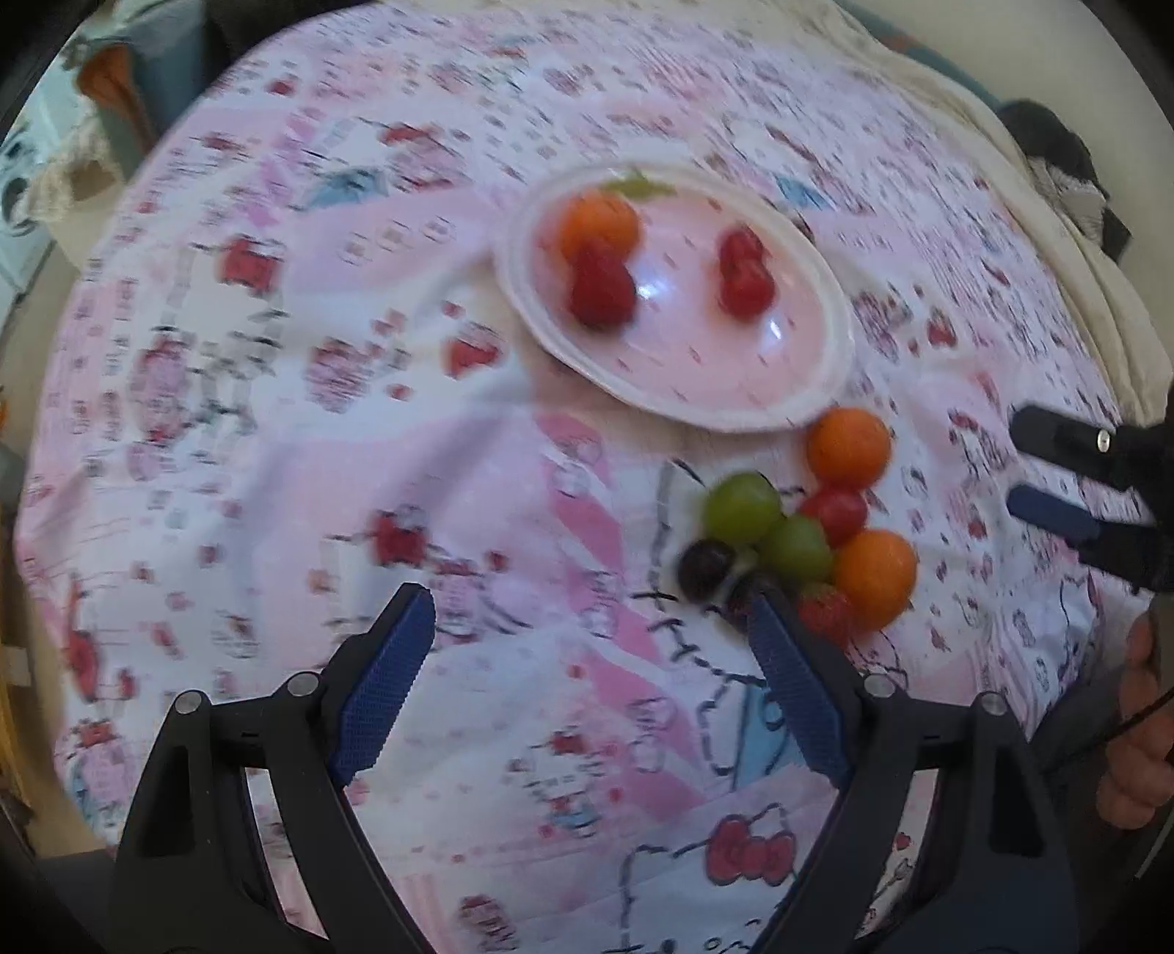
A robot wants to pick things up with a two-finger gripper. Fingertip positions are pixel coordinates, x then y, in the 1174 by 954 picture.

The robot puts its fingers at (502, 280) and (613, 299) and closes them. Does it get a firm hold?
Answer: No

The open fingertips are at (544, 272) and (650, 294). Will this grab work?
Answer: Yes

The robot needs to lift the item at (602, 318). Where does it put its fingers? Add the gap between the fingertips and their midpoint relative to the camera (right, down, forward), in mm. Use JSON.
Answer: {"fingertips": [[531, 261], [666, 270]], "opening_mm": 75, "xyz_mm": [6, -105, 214]}

